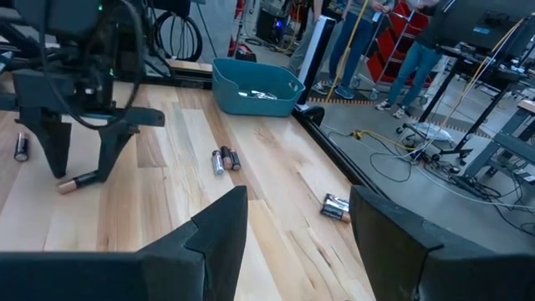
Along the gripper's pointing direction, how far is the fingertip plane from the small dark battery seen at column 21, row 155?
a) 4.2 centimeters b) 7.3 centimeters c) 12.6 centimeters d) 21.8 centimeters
d
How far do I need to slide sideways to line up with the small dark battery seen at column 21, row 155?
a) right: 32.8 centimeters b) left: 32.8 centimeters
b
